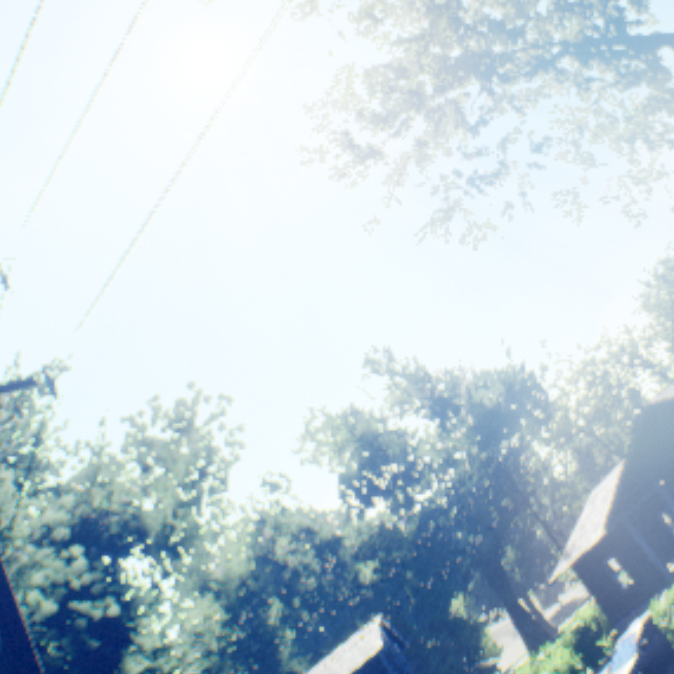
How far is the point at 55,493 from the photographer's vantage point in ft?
90.9

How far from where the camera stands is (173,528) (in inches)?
1050

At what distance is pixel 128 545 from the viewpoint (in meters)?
28.5

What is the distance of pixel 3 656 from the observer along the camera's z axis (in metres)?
20.9

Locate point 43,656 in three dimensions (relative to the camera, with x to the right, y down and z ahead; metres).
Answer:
(-6.37, 6.96, 21.12)

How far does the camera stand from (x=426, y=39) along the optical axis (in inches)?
661

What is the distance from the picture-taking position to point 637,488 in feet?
96.5

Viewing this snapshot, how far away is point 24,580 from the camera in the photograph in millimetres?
20085

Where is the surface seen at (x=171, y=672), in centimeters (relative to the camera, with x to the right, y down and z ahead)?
(-1202, 2579, 7193)

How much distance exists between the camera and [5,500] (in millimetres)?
20220

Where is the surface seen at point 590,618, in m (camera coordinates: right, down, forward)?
(14.06, 14.69, 42.70)

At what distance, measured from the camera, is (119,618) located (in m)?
29.0
